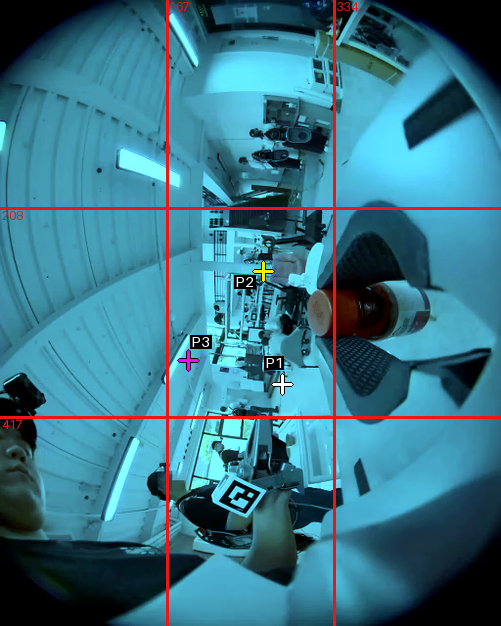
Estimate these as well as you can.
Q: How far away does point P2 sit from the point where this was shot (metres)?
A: 3.65
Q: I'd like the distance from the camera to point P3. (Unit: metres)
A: 4.16
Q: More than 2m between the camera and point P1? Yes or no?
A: Yes.
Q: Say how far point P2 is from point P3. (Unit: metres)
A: 3.33
